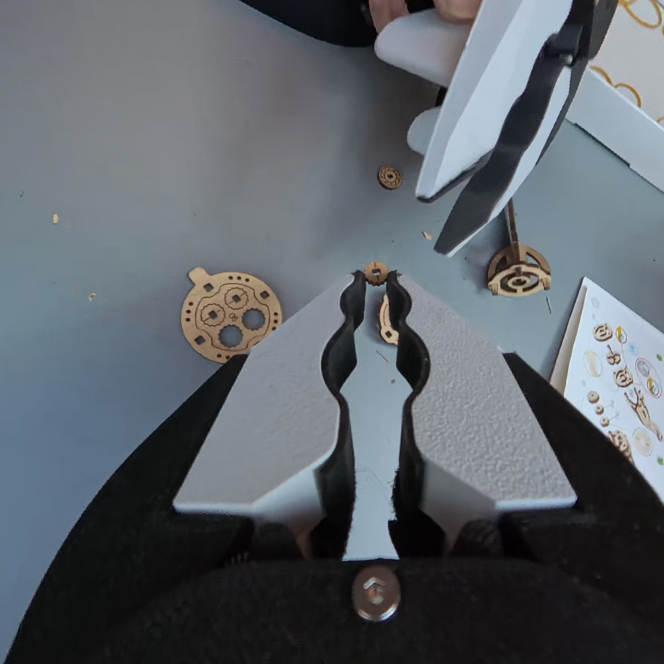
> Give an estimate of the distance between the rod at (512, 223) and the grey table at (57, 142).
roughly 21.9 centimetres
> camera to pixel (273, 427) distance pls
roughly 8.0 centimetres
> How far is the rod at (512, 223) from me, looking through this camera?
roughly 21.5 centimetres
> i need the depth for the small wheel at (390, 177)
roughly 21.2 centimetres
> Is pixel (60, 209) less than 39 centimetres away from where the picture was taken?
yes
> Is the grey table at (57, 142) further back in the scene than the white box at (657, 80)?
no
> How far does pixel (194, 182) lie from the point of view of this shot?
roughly 19.1 centimetres
